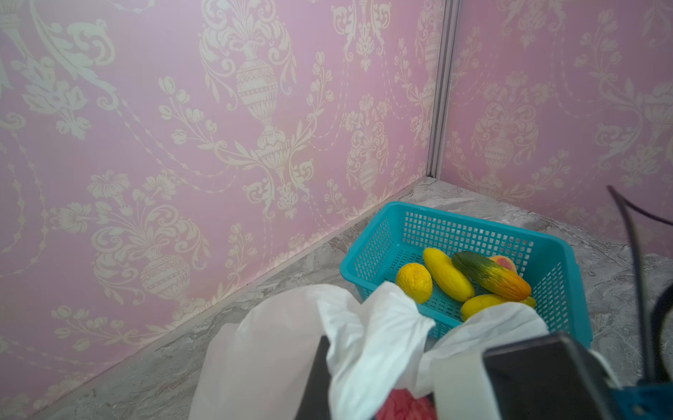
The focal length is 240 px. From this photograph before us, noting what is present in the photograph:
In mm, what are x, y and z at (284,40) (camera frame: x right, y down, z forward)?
(-103, -317, 476)

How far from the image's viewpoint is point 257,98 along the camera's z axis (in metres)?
0.48

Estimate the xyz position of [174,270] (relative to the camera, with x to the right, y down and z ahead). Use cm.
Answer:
(-33.5, 11.8, 50.2)

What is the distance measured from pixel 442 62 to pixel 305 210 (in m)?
0.63

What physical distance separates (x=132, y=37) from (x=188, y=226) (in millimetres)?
302

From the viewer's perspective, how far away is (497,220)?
0.69 m

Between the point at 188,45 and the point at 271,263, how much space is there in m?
0.47

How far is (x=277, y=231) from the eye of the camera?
627 mm

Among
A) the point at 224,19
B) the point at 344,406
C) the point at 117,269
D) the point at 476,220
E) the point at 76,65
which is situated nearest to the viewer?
the point at 344,406

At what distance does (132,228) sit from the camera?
1.408ft

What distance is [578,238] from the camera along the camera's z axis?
604 millimetres

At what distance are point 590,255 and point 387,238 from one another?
0.46 m

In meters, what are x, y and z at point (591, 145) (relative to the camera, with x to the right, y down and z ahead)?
(0.636, -0.152, 0.602)

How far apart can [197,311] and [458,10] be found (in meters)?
1.04

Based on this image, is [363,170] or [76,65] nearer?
[76,65]

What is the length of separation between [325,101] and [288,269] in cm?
40.8

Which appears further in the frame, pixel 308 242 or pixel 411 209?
pixel 308 242

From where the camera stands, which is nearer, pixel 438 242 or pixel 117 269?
pixel 117 269

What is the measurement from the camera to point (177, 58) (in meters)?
0.39

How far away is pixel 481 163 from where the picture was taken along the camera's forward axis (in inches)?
32.88

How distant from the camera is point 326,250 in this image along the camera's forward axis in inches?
26.65

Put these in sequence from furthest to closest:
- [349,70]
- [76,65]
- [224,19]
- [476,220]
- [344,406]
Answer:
[349,70]
[476,220]
[224,19]
[76,65]
[344,406]

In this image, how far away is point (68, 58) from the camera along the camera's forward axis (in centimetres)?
31.9
